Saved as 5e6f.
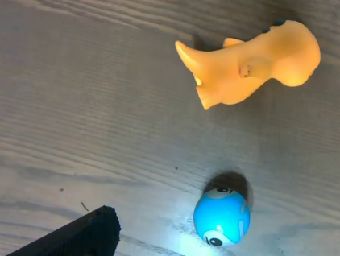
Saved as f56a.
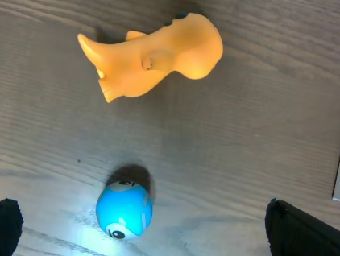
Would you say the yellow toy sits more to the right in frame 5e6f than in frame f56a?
yes
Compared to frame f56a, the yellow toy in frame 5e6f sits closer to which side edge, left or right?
right
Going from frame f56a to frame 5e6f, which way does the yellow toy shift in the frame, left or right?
right
